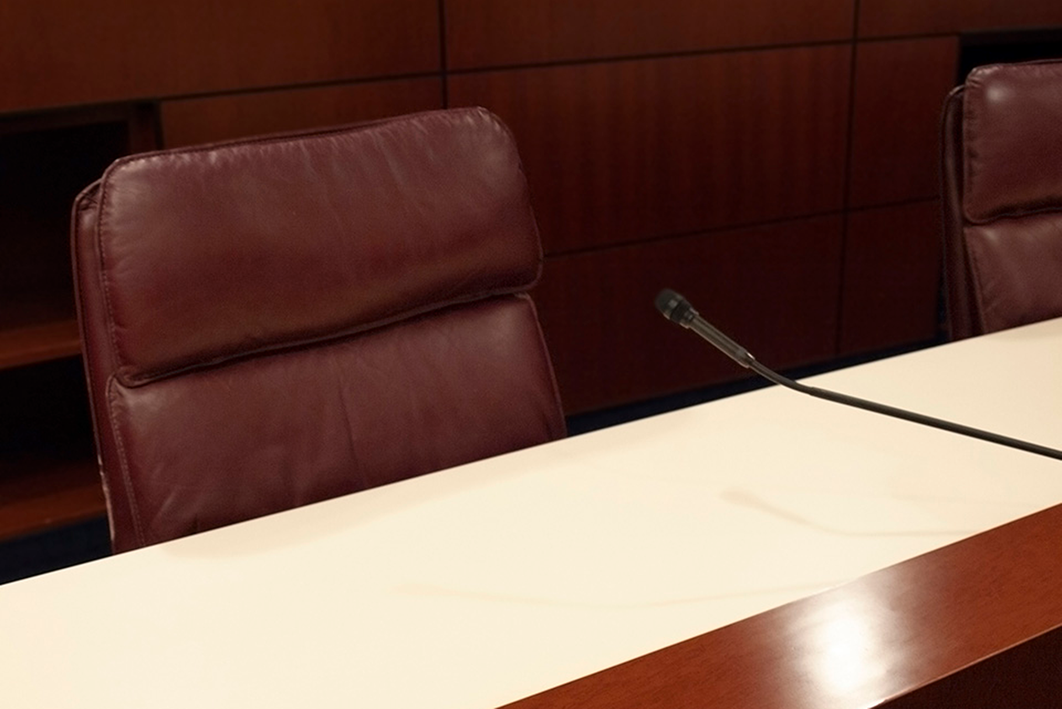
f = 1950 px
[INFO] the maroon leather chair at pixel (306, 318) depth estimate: 7 feet
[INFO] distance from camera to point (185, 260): 7 feet
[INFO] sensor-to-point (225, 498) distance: 7 feet
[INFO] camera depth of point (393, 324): 7 feet
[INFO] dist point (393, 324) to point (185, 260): 1 foot
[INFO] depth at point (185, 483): 7 feet
